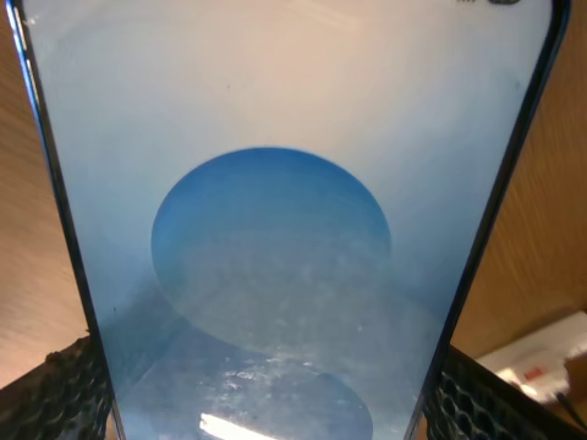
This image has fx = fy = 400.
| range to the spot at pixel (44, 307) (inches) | 10 |
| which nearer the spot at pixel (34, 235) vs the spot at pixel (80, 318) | spot at pixel (34, 235) |
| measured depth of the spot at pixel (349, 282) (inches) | 3 |
